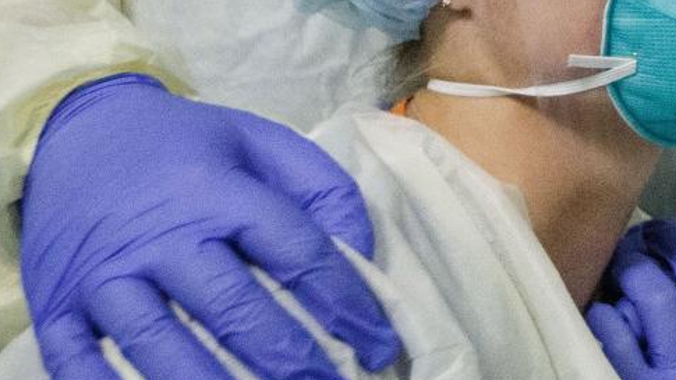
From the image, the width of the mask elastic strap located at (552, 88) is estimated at 0.6 centimetres.
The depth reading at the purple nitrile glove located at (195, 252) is 88.2 centimetres.
